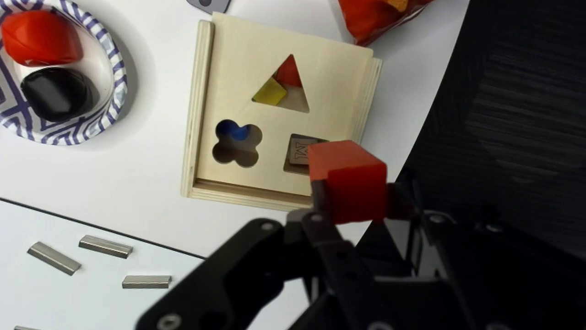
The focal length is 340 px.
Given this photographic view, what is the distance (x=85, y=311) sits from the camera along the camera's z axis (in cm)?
47.5

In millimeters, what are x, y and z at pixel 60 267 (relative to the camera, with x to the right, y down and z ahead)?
(-307, 132, 440)

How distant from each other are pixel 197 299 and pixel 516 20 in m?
1.35

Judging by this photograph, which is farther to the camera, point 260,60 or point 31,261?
point 31,261

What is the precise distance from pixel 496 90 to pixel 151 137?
118.4 centimetres

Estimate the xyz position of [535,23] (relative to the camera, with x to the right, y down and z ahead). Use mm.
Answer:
(784, -468, 1097)

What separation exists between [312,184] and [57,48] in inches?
12.46

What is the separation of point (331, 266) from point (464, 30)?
1.24m

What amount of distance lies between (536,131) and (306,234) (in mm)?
1435

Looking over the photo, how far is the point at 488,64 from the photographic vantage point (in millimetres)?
1138

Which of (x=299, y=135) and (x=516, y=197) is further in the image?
(x=516, y=197)

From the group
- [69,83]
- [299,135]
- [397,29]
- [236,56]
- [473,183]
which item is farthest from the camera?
[473,183]

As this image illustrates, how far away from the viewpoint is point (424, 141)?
1225mm

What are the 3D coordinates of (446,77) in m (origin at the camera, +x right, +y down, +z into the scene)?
(0.515, -0.306, 1.148)

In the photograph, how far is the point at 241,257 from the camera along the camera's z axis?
102mm

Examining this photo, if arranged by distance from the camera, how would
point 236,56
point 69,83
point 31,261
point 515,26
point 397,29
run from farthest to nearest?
point 515,26, point 31,261, point 397,29, point 69,83, point 236,56

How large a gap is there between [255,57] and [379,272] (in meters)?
1.19

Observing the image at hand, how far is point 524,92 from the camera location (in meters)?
1.18

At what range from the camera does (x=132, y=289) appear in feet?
1.53

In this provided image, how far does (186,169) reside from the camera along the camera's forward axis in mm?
274

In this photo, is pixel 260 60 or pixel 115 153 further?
pixel 115 153

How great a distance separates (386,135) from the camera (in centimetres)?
42.4

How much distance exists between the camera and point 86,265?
45.0 centimetres
